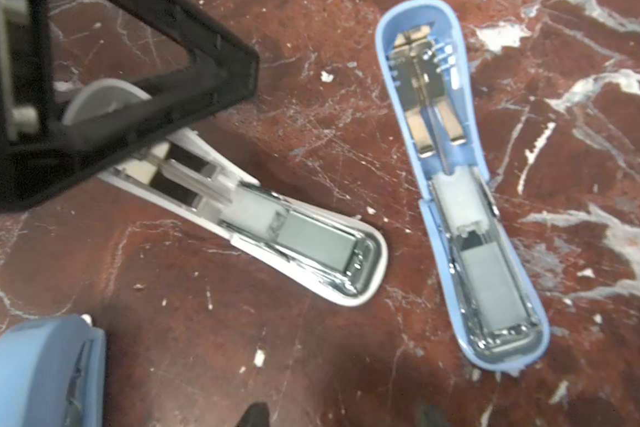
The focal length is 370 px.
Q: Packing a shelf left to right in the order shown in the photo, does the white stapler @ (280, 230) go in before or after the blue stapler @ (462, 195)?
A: before
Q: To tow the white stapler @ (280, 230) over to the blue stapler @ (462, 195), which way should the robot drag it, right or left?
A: right
